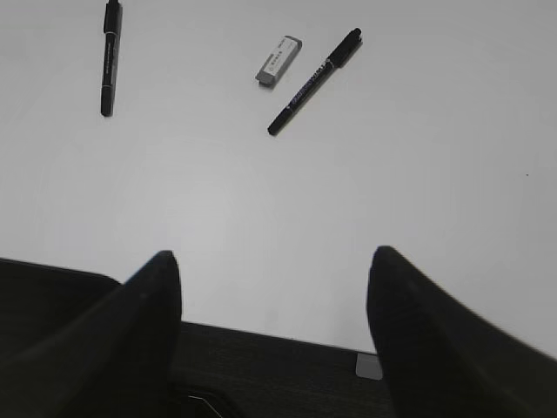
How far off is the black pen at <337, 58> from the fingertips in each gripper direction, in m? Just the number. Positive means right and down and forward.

0.062, -0.023, 0.307

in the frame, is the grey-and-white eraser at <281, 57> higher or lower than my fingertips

higher

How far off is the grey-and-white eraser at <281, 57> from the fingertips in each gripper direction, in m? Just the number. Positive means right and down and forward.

0.011, -0.025, 0.309

